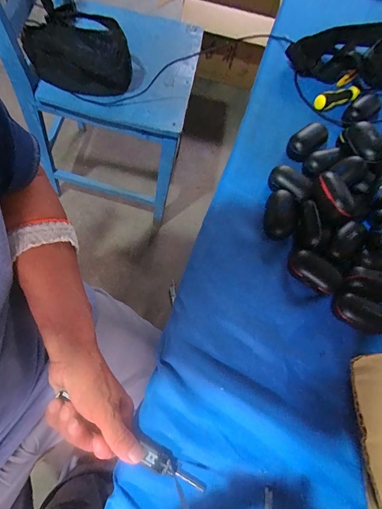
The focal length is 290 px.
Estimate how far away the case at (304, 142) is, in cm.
42.9
